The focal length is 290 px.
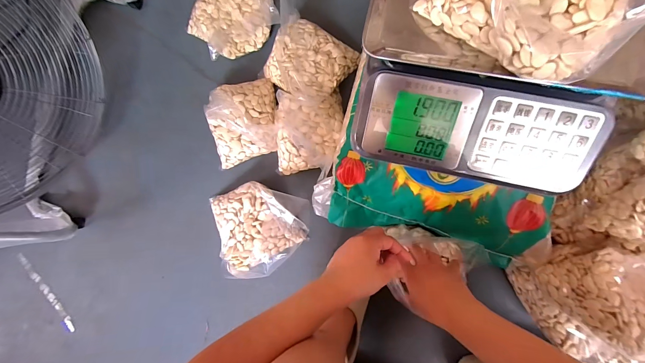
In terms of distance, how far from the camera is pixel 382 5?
14.13 inches

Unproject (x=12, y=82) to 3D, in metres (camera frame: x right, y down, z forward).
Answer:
(-0.538, -0.171, 0.496)

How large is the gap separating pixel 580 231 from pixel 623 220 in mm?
88

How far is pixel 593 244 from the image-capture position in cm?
48.9

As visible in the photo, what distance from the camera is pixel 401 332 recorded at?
62.2 centimetres

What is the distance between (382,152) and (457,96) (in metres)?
0.12

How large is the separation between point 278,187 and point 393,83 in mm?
348

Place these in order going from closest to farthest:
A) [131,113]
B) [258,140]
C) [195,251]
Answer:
[258,140], [131,113], [195,251]

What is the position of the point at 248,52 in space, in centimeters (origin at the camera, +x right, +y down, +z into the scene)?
(-16.5, -28.7, 63.7)

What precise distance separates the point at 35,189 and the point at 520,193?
3.329 feet

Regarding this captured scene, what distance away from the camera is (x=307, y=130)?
0.58 metres

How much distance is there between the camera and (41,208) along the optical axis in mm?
706

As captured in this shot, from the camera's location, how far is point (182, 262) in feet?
2.64

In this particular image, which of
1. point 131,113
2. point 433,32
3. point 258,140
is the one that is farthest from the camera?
point 131,113

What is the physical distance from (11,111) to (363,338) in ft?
2.57

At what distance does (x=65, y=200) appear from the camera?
0.71m

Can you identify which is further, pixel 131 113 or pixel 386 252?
pixel 131 113

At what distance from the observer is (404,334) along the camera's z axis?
62.1 centimetres

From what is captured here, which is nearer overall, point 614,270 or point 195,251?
point 614,270

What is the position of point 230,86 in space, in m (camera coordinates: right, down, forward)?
(-0.195, -0.200, 0.602)

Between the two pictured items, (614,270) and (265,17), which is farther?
(265,17)

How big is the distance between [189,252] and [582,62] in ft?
2.87

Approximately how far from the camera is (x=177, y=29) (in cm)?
70.3
